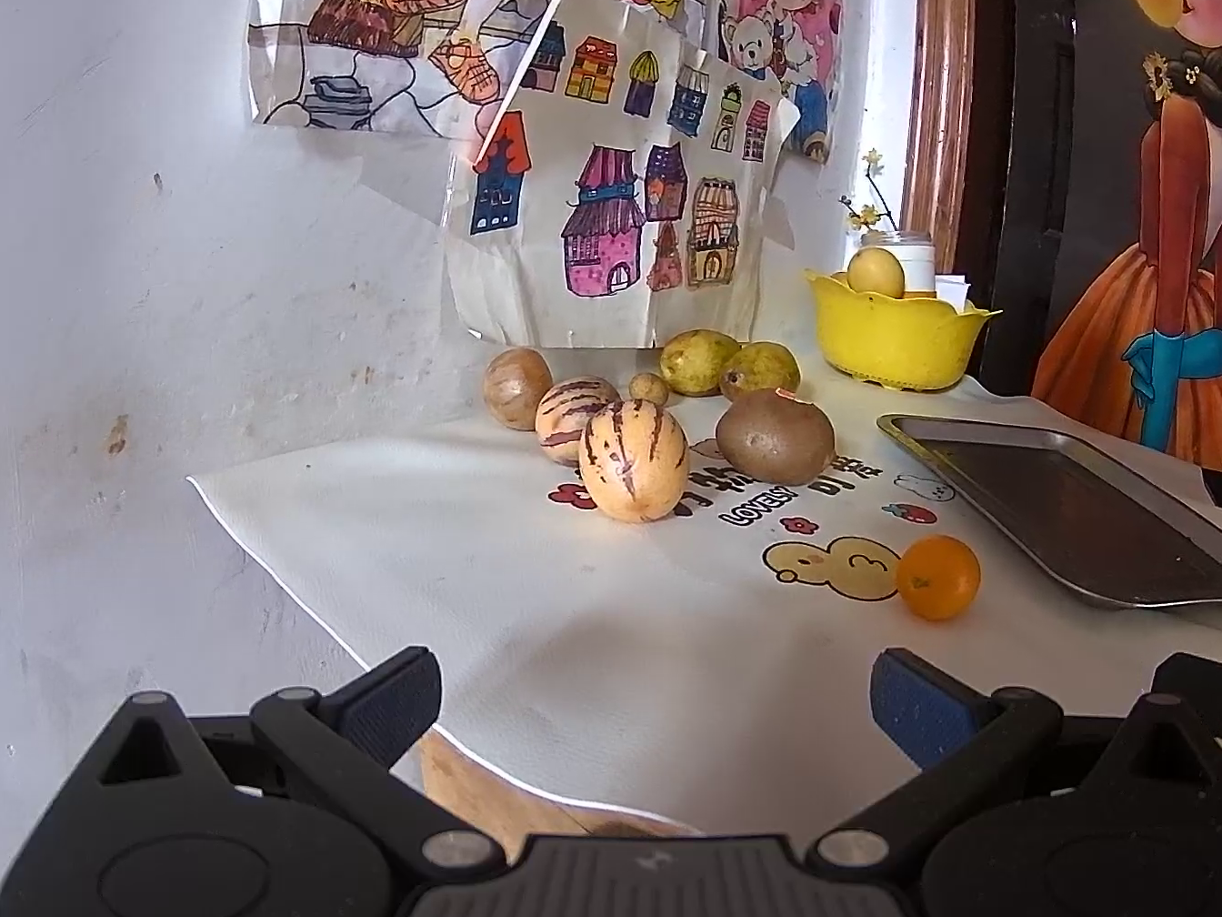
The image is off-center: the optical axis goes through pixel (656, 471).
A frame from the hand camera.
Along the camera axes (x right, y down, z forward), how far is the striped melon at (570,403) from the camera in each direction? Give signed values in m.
(-0.042, -0.043, 0.336)
